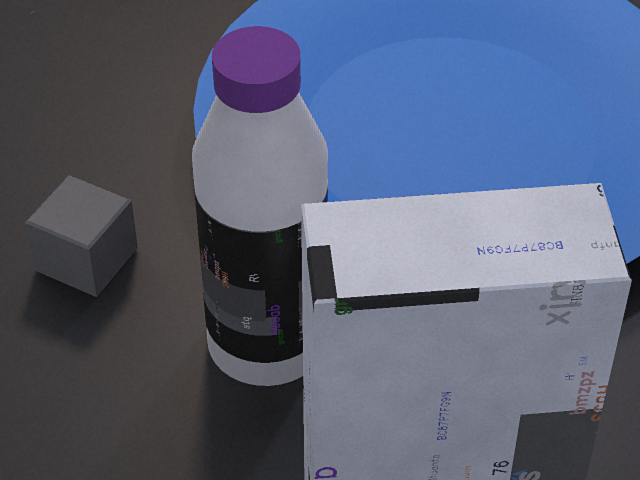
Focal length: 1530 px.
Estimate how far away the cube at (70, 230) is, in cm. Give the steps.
Actual span ≈ 4.7 cm
Edge pixels: (34, 214), (130, 256)
Span in pixels = √((130 - 34)² + (256 - 214)²) = 105 px
Depth = focal length · actual span / span in pixels = 1530 · 4.7 / 105 = 68.5 cm
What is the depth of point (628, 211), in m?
0.661
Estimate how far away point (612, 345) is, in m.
0.450
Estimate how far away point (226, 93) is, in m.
0.516
